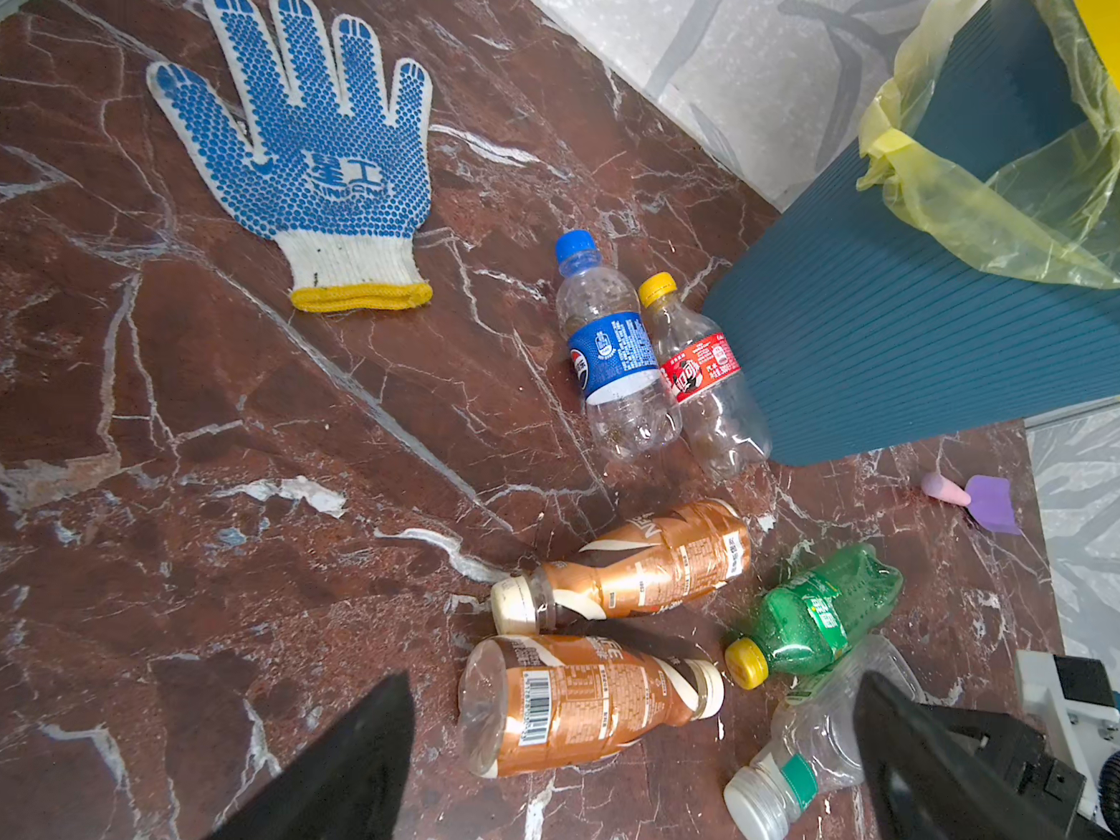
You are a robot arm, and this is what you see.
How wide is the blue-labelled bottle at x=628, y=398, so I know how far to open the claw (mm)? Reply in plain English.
The breadth of the blue-labelled bottle at x=628, y=398 is about 54 mm.
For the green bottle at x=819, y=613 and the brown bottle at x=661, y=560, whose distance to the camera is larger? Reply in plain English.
Depth comparison of the green bottle at x=819, y=613 and the brown bottle at x=661, y=560: the farther is the green bottle.
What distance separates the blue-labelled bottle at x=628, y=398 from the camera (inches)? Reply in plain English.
Measured from the camera, the blue-labelled bottle at x=628, y=398 is 12.5 in away.
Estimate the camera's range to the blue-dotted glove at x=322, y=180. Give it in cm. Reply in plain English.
The blue-dotted glove at x=322, y=180 is at a depth of 30.0 cm.
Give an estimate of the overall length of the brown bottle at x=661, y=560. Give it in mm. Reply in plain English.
From one end to the other, the brown bottle at x=661, y=560 is roughly 166 mm.
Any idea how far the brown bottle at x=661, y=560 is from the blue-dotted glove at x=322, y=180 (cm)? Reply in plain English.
Measured point to point, the brown bottle at x=661, y=560 and the blue-dotted glove at x=322, y=180 are 30.4 cm apart.
